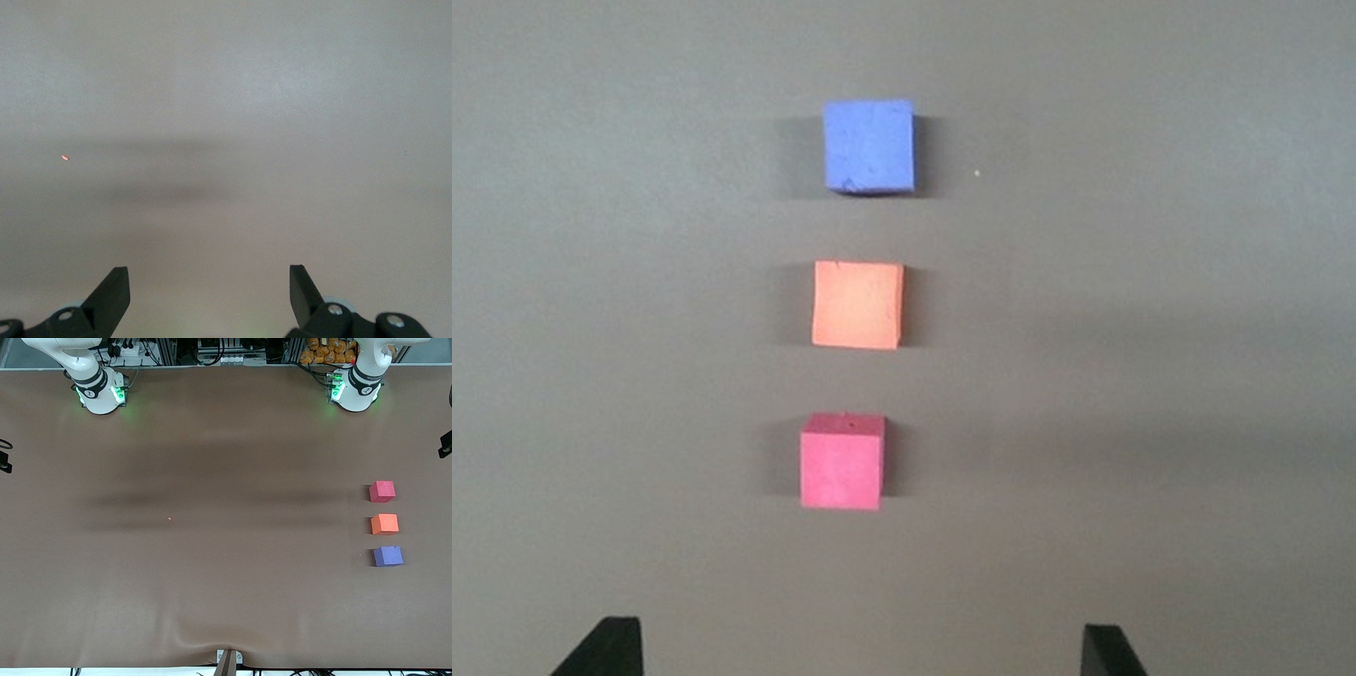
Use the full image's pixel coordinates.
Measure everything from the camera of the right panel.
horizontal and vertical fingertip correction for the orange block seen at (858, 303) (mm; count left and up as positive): [+28, +88]
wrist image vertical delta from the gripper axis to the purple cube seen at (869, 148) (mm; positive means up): +195
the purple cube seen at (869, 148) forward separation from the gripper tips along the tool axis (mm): 372
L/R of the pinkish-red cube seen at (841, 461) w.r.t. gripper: left
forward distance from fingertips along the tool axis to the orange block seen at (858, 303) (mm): 390
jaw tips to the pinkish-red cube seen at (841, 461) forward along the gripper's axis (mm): 401
